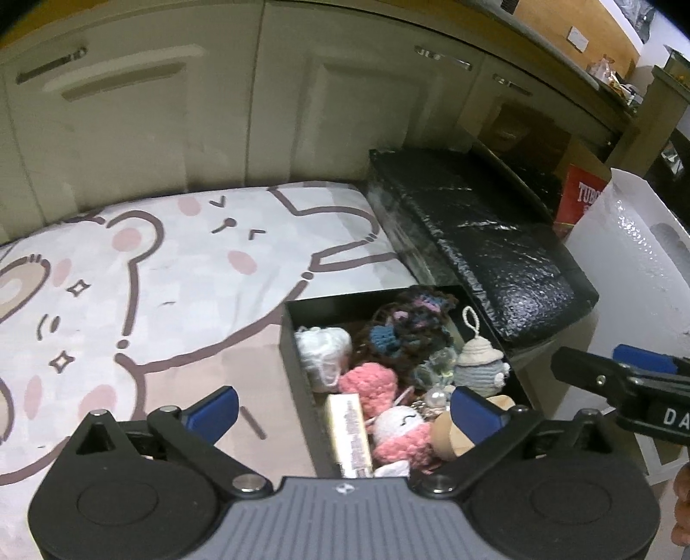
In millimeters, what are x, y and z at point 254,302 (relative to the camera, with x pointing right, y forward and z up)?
(-97, 340, 13)

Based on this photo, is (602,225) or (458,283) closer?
(458,283)

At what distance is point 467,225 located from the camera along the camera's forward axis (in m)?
0.382

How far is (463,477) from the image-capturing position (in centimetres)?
6.1

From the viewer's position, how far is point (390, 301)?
1.049 feet

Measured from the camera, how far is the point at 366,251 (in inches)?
16.79

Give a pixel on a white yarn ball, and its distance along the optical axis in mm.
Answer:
(321, 345), 259 mm

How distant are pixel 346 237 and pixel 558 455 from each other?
0.403m

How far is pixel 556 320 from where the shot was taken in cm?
33.3

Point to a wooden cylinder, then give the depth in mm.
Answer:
(449, 435), 220 mm

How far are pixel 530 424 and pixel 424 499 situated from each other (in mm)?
47

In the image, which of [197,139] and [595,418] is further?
[197,139]

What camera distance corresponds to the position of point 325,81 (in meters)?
0.351

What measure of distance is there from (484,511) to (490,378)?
24.1cm

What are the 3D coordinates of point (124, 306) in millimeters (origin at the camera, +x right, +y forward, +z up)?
(-244, 298, 8)

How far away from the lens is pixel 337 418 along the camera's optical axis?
22.9 centimetres

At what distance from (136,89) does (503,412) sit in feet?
1.521

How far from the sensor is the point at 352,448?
21.6 centimetres

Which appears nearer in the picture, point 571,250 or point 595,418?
point 595,418

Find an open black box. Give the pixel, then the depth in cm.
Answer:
(288, 340), 26.2 cm
